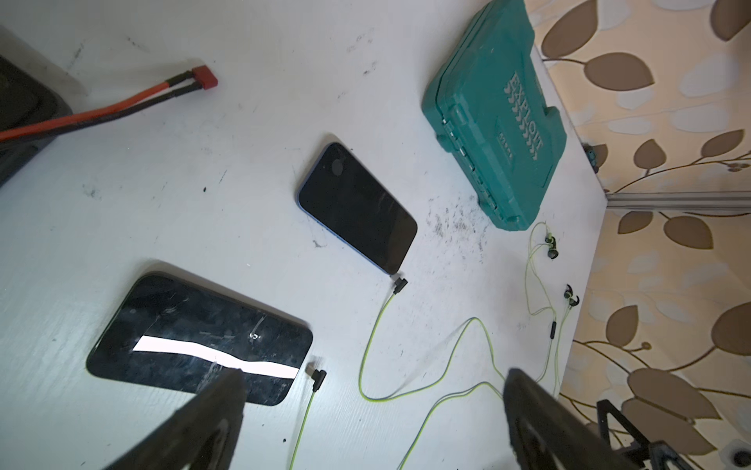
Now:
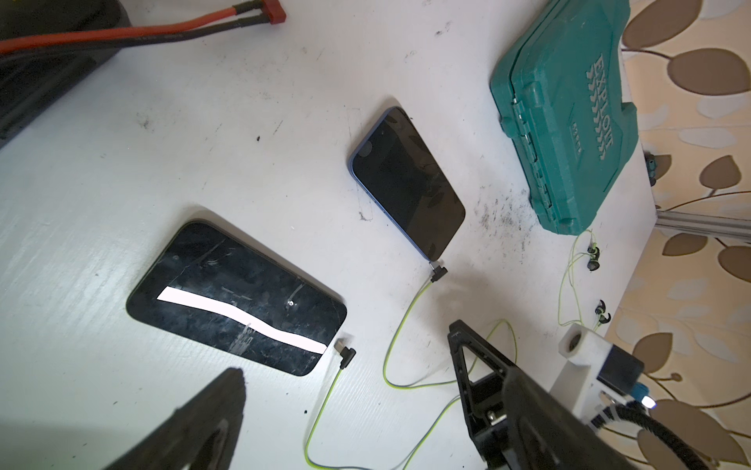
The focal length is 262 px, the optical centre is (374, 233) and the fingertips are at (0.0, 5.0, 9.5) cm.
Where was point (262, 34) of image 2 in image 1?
[197, 99]
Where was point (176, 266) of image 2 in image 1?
[134, 319]
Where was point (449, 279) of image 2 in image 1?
[412, 289]
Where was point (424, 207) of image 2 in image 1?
[375, 226]
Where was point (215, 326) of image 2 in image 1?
[179, 370]
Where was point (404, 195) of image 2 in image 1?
[355, 219]
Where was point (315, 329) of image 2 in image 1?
[282, 357]
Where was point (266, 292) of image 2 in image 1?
[228, 329]
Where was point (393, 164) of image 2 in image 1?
[339, 193]
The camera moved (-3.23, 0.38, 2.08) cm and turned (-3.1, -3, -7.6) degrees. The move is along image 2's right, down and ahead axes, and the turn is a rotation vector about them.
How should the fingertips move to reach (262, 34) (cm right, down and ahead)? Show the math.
Match in image 1: (197, 99)
Lens distortion: small
With the camera's turn undone = (197, 99) rotated by (3.1, 3, 7.6) degrees = (231, 64)
Shift in x = 231 - 262 = -31 px
Pixels from centre = 231 - 374 = -143 px
Depth = (focal length × move right - pixels from centre × move ahead) / shift = (262 × (-3.23) - (-143) × 2.08) / (-31) = (-846.26 - (-297.44)) / (-31) = -548.82 / (-31) = 17.7 cm
Right of the camera ≈ -7.6 cm
Down from the camera ≈ -12.6 cm
Offset = (right, down, depth) - fingertips = (-7.6, -12.6, 17.7) - (0.0, 5.0, 9.5) = (-7.6, -17.6, 8.2) cm
Would closing now pinch that exact spot? no
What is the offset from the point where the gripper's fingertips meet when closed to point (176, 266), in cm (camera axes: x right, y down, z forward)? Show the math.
Match in image 1: (134, 319)
Lens distortion: small
With the camera's turn undone = (134, 319) rotated by (3.1, 3, 7.6) degrees = (153, 271)
Shift in x = 153 - 176 = -23 px
Pixels from centre = 153 - 374 = -221 px
Depth = (focal length × move right - pixels from centre × move ahead) / shift = (262 × (-3.23) - (-221) × 2.08) / (-23) = (-846.26 - (-459.68)) / (-23) = -386.58 / (-23) = 16.8 cm
Right of the camera = (x - centre x) × depth / focal length = (176 - 374) × 16.8 / 262 = -12.7 cm
Down from the camera = (y - centre y) × depth / focal length = (266 - 233) × 16.8 / 262 = 2.1 cm
Offset = (right, down, depth) - fingertips = (-12.7, 2.1, 16.8) - (0.0, 5.0, 9.5) = (-12.7, -2.9, 7.3) cm
Would closing now pinch that exact spot? no
